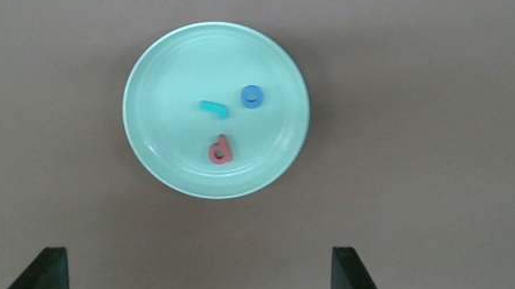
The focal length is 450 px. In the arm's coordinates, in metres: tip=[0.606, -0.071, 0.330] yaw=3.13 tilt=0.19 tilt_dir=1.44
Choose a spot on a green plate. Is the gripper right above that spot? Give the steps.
Green plate: at (206, 62)
Going straight down, the gripper lands at: (226, 62)
Error right in the image ≈ -0.021 m
Error up in the image ≈ 0.001 m
Image right, in the arm's axes = (cos(yaw), sin(yaw)) = (cos(3.13), sin(3.13)) = (-1.000, 0.012)
Image up, in the arm's axes = (-sin(yaw), cos(yaw)) = (-0.012, -1.000)
Move = error right × image right + error up × image up = -0.021 × (-1.000, 0.012) + 0.001 × (-0.012, -1.000) = (0.021, -0.001) m
Goal = tip + move = (0.606, -0.071) + (0.021, -0.001) = (0.627, -0.072) m
Length of the move = √(0.021² + (-0.001)²) = 0.021 m
Lined up (within 0.02 m)? 0.021 ≥ 0.02, so no
